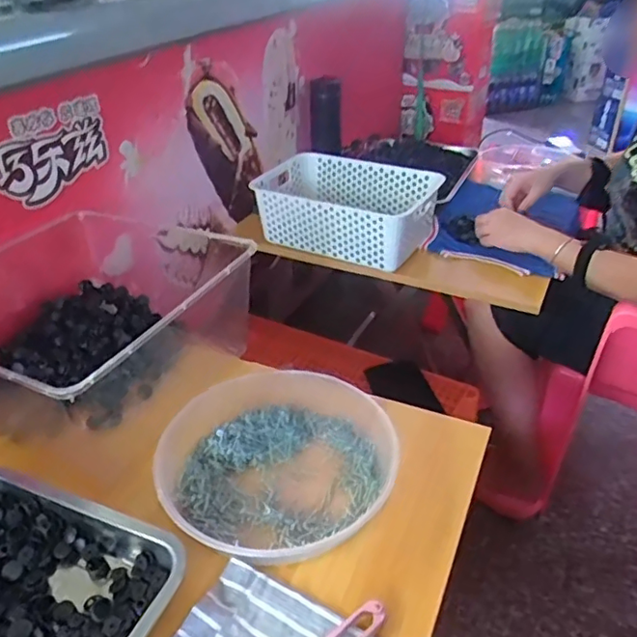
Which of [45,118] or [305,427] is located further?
[45,118]

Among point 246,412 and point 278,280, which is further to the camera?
point 278,280

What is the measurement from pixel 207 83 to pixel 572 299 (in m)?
0.698

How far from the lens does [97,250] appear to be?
0.820 meters

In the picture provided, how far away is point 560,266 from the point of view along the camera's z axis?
2.994ft

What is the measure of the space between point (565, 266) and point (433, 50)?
3.180ft

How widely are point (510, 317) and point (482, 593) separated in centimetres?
49.5

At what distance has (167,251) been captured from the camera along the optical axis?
0.984m

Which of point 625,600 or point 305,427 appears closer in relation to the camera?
point 305,427

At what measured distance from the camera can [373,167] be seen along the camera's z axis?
107.4 cm

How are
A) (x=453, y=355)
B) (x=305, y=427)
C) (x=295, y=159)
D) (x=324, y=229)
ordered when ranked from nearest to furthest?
(x=305, y=427) → (x=324, y=229) → (x=295, y=159) → (x=453, y=355)

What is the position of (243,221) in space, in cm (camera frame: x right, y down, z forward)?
(-14.7, -19.0, 112.7)

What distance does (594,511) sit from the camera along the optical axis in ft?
3.783

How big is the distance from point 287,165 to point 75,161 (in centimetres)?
45.3

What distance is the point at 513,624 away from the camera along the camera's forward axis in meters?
0.981

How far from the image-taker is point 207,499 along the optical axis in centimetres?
53.9

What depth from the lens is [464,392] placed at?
1.020m

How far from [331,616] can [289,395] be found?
0.241 m

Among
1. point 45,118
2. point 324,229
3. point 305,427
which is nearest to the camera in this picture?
point 305,427

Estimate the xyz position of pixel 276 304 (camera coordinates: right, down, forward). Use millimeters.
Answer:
(-122, -41, 1672)

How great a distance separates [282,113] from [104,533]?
925mm

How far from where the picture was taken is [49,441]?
0.609 meters

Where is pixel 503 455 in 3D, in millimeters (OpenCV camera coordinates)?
(347, 256, 1078)
